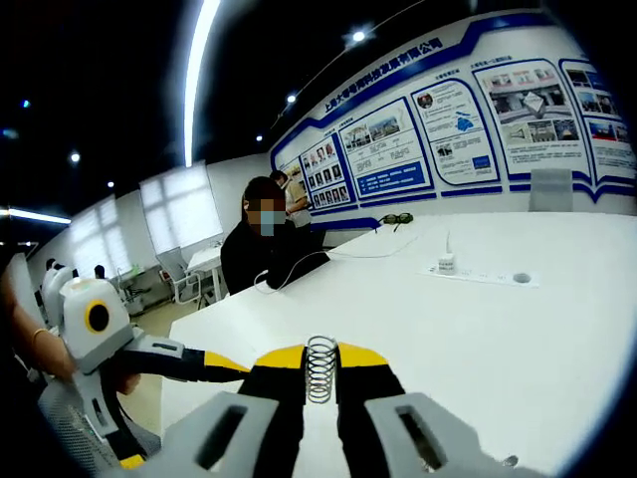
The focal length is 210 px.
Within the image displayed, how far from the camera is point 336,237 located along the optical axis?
12.398ft

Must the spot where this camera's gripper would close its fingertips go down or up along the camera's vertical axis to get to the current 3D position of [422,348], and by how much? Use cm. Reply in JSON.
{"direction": "down", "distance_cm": 7.3}

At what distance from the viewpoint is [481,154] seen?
4.550 feet

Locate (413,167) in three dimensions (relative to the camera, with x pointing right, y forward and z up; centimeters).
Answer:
(102.1, 207.4, 87.7)

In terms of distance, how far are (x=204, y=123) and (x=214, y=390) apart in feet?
13.586

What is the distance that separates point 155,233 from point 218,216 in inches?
61.56

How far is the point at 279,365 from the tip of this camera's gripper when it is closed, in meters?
0.054

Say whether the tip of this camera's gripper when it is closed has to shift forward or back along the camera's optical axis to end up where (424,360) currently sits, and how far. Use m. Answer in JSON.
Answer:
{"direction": "forward", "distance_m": 0.082}

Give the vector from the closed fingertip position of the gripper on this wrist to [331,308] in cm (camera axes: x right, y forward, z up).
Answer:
(1.5, 28.8, -6.5)

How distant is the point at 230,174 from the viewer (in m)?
4.429

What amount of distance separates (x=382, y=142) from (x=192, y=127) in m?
2.593

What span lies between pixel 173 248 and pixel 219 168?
2.115m

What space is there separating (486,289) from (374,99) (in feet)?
8.429

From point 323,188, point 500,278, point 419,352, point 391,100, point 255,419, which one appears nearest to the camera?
point 255,419

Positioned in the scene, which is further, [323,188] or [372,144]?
[323,188]

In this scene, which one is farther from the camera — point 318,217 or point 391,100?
point 318,217

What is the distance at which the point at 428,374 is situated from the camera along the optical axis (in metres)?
0.185

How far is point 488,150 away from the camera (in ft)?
4.297

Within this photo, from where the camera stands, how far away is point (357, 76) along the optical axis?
2.016 m

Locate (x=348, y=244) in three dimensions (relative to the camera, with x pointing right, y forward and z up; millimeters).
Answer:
(111, 875, 6)

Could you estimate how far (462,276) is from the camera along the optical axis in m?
0.358

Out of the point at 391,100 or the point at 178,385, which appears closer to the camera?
the point at 178,385

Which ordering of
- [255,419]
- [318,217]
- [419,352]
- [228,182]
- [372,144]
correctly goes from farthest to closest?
1. [228,182]
2. [318,217]
3. [372,144]
4. [419,352]
5. [255,419]

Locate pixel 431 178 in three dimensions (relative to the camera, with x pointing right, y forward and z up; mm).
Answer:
(1170, 1948, 722)

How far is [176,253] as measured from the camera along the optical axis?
362.1cm

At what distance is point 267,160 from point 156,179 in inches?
110.66

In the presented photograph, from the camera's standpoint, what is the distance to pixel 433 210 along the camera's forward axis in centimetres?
209.1
